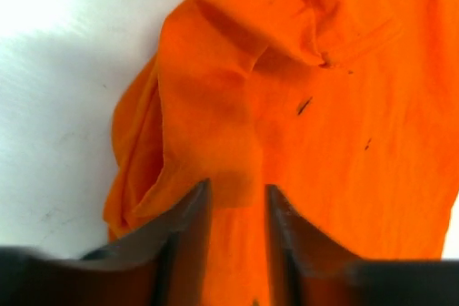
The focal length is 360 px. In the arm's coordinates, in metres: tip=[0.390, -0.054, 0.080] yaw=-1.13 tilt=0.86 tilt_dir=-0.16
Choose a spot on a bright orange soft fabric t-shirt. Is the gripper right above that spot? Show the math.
Bright orange soft fabric t-shirt: at (358, 109)
Where the gripper would land: (207, 174)
Error right in the picture: about 0.141 m
Error up in the picture: about 0.023 m
Picture right, in the arm's axes = (cos(yaw), sin(yaw)) = (cos(-1.13), sin(-1.13)) = (0.427, -0.904)
Picture up, in the arm's axes = (-sin(yaw), cos(yaw)) = (0.904, 0.427)
Move = error right * picture right + error up * picture up = 0.141 * (0.427, -0.904) + 0.023 * (0.904, 0.427) = (0.081, -0.118) m
New position = tip + move = (0.390, -0.054) + (0.081, -0.118) = (0.471, -0.172) m
Distance to move = sqrt(0.081^2 + (-0.118)^2) = 0.143 m
Lined up (within 0.02 m)? 0.143 >= 0.02, so no
